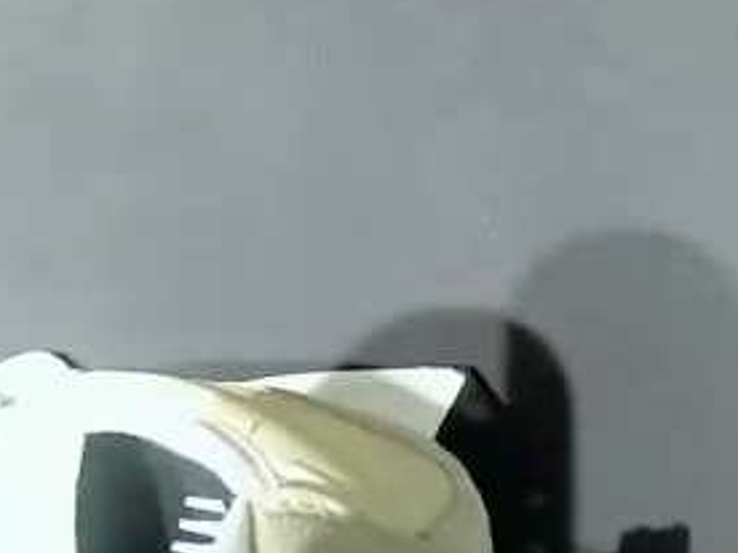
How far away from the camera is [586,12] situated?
6.97 inches

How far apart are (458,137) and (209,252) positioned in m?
0.089

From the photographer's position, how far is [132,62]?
223mm

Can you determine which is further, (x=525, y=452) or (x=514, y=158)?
(x=514, y=158)

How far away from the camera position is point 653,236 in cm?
15.3

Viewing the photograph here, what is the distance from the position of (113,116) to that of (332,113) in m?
0.102

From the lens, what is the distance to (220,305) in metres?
0.182

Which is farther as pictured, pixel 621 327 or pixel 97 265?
pixel 97 265

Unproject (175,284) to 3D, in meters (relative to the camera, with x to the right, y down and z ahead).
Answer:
(-0.068, 0.000, 0.189)

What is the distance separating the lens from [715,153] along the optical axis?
154 millimetres

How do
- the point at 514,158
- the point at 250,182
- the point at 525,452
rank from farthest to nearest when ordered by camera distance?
the point at 250,182 → the point at 514,158 → the point at 525,452

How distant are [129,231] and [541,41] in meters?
0.159

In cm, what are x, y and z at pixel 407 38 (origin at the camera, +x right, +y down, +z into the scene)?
(0.9, -8.5, 19.0)

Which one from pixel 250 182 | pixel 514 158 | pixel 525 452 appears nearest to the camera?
pixel 525 452

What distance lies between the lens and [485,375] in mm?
156

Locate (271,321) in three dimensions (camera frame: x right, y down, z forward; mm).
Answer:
(-31, 13, 176)

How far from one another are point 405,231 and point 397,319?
0.027 m

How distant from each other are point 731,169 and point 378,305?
4.70 inches

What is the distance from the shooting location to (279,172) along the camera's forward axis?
18.8cm

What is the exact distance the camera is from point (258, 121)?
196 millimetres

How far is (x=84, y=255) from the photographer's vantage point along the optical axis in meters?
0.204

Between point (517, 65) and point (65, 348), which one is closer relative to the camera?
point (517, 65)

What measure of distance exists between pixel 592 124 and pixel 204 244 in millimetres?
132
